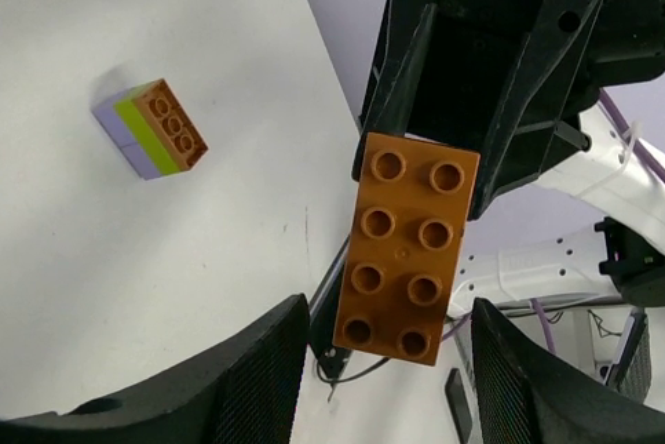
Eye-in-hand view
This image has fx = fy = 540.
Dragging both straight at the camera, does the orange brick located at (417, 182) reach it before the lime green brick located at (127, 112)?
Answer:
Yes
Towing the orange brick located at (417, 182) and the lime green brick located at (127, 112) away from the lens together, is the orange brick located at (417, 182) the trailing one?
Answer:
Yes
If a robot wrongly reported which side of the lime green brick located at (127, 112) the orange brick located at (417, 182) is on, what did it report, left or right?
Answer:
Left
